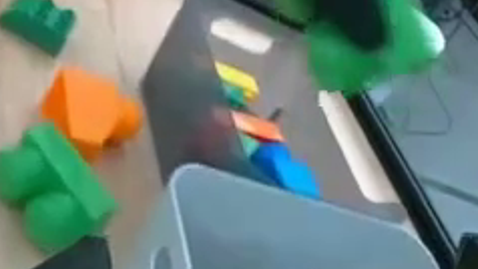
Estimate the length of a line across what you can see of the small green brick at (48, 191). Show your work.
Physical span ≈ 4.1 cm
Endpoints: (24, 213), (85, 160)
Span in the image = √((85 - 24)² + (213 - 160)²) = 81 px
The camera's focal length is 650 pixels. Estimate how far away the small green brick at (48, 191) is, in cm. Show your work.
Depth = focal length × physical span / span in the image = 650 × 4.1 / 81 = 32.9 cm
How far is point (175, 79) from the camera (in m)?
0.443
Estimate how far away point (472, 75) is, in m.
4.420
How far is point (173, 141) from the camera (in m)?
0.426
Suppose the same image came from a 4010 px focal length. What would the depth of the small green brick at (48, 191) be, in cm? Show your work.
Depth = focal length × physical span / span in the image = 4010 × 4.1 / 81 = 203.0 cm
